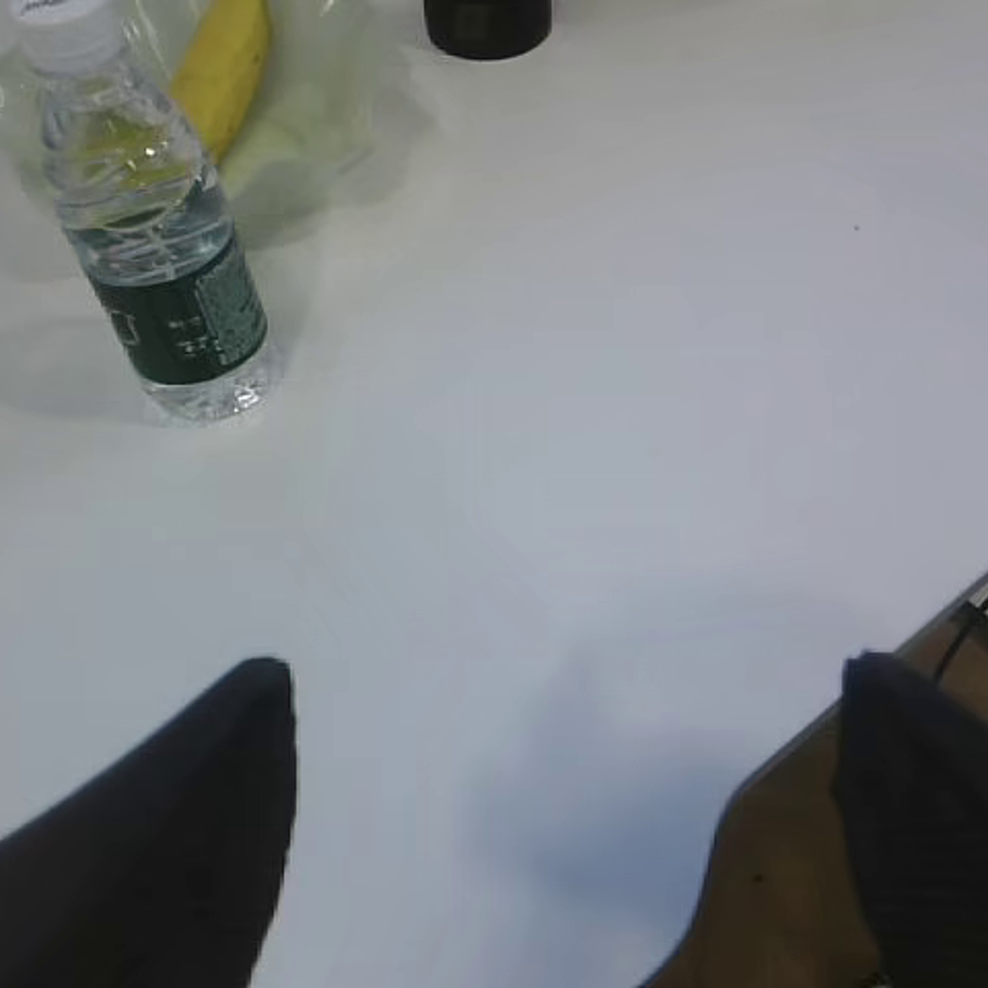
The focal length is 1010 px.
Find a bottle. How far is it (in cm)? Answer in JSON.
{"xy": [128, 169], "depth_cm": 35.6}
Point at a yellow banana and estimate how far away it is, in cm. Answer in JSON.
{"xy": [215, 83], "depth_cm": 54.4}
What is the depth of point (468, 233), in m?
0.53
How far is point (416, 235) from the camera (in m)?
0.53
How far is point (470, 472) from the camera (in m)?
0.43
